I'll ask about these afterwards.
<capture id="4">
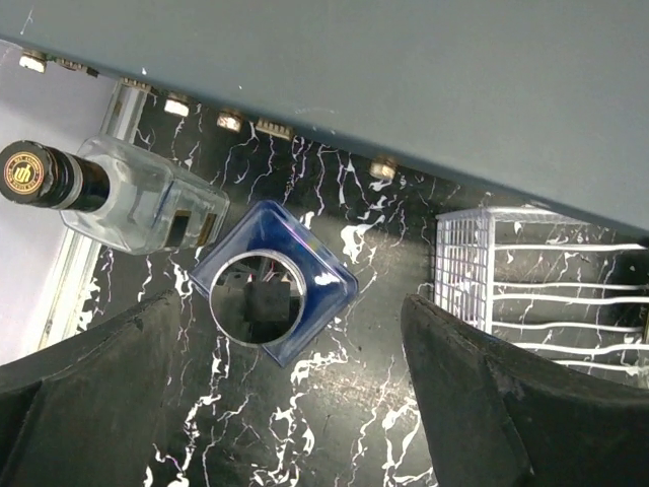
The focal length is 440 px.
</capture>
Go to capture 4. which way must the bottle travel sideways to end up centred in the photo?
right
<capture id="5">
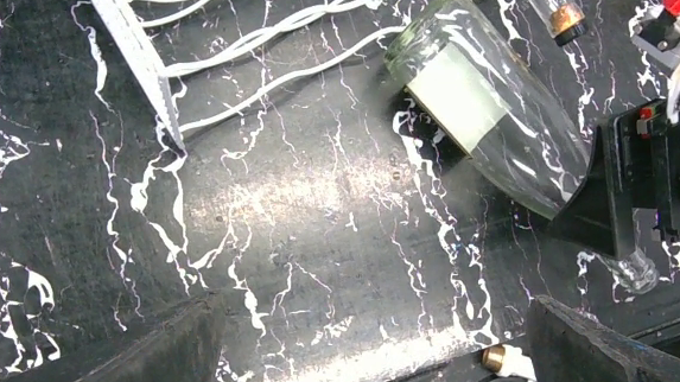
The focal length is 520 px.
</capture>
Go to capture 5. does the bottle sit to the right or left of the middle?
right
